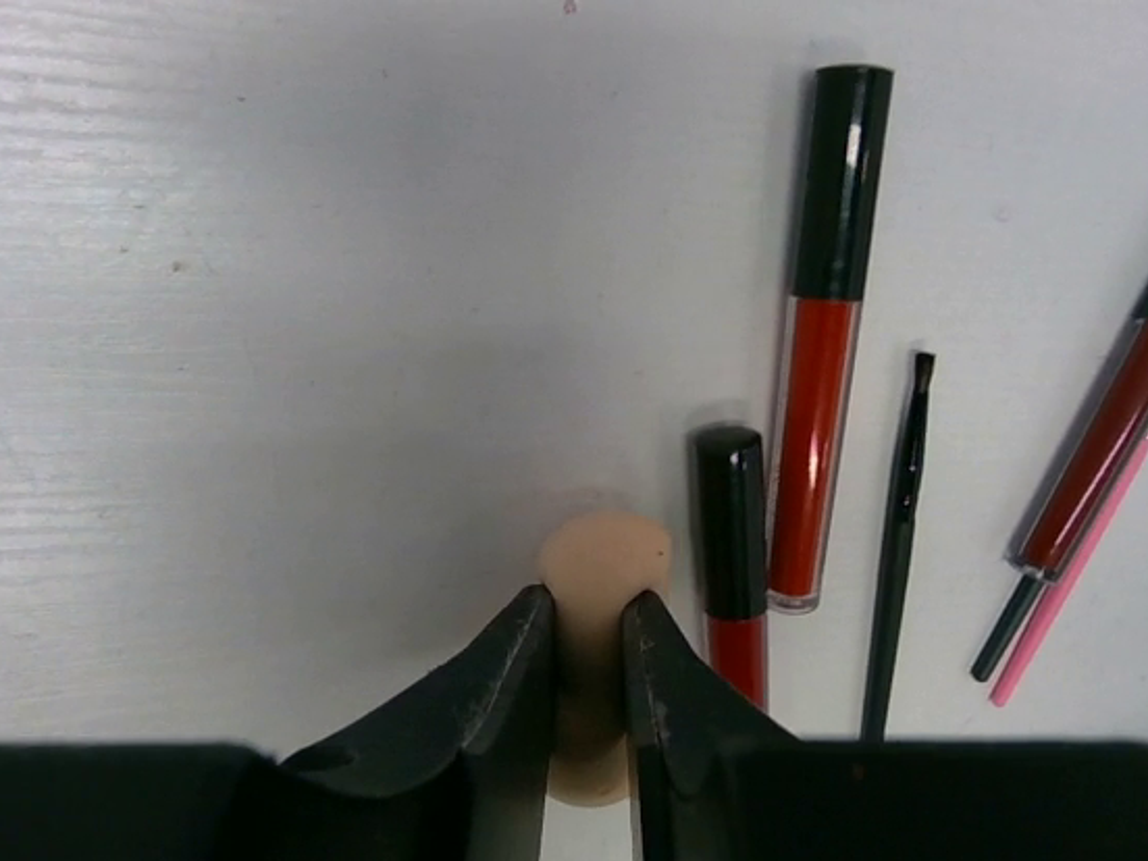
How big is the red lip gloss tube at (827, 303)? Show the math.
Actual size ≈ 10.4 cm
Edge pixels: (792, 612), (855, 67)
Size in pixels = √((855 − 792)² + (612 − 67)²) = 549 px
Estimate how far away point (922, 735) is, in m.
0.221
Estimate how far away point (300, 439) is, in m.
0.131
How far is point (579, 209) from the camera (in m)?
0.133
